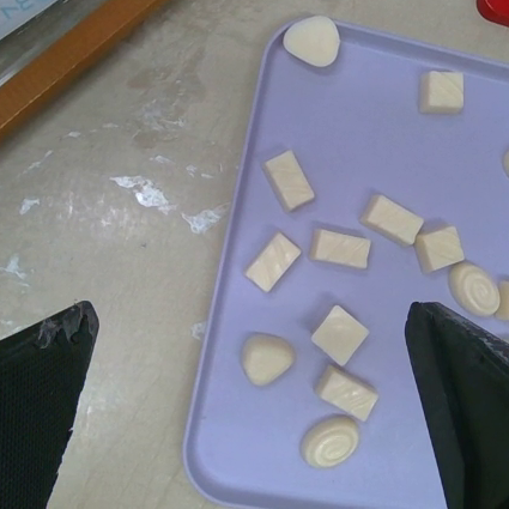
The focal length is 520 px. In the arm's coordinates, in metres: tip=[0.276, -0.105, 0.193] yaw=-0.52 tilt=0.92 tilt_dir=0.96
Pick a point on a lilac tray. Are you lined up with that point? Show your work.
Lilac tray: at (335, 113)
Going straight down, the gripper lands at: (244, 290)
Error right in the image: about 0.059 m
Error up in the image: about 0.113 m
Image right, in the arm's axes = (cos(yaw), sin(yaw)) = (cos(-0.52), sin(-0.52)) = (0.868, -0.497)
Image up, in the arm's axes = (-sin(yaw), cos(yaw)) = (0.497, 0.868)
Move = error right * image right + error up * image up = 0.059 * (0.868, -0.497) + 0.113 * (0.497, 0.868) = (0.107, 0.069) m
New position = tip + move = (0.276, -0.105) + (0.107, 0.069) = (0.383, -0.036) m
Length of the move = sqrt(0.107^2 + 0.069^2) = 0.127 m
Lined up (within 0.02 m)? 0.127 >= 0.02, so no
